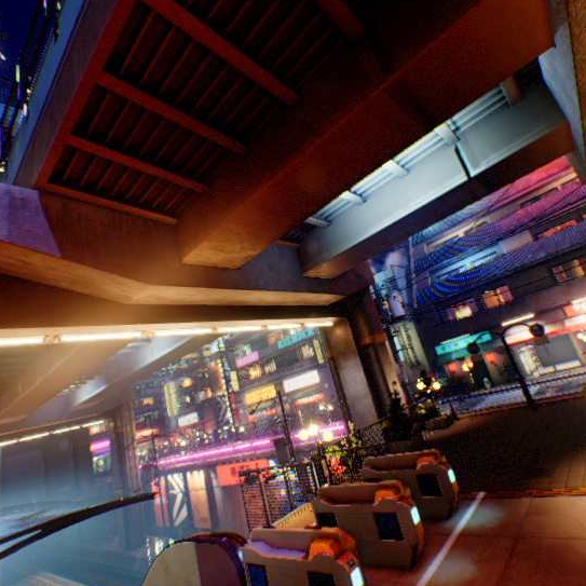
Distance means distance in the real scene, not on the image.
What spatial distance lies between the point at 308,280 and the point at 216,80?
341 inches

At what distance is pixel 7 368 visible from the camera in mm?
22254

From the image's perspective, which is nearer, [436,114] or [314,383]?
[436,114]

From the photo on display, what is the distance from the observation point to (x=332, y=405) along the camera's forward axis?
34556mm

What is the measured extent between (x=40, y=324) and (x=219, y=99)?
22.2 feet

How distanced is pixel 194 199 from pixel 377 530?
29.7 feet

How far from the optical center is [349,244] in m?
12.9

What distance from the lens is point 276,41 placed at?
21.4 feet

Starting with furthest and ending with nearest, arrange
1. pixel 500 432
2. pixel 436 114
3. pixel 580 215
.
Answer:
pixel 580 215 > pixel 500 432 > pixel 436 114

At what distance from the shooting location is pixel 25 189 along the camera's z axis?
8248 mm

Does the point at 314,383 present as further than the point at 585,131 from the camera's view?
Yes

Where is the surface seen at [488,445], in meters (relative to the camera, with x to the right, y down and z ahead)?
(6.20, 4.79, 10.64)

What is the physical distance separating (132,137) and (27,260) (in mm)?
3670

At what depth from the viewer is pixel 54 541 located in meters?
50.0

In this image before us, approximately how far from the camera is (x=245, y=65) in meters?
6.46

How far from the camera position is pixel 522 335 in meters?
23.5

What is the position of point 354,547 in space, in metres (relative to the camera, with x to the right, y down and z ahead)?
(0.85, 3.44, 4.69)

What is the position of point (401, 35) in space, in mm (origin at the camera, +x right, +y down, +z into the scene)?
(1887, -4434, 5744)

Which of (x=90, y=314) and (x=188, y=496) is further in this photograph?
(x=188, y=496)

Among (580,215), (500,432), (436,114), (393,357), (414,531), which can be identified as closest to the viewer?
(414,531)

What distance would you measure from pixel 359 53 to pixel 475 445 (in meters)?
11.6

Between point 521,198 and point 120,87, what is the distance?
31.0 meters

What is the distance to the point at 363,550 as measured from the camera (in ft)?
19.9
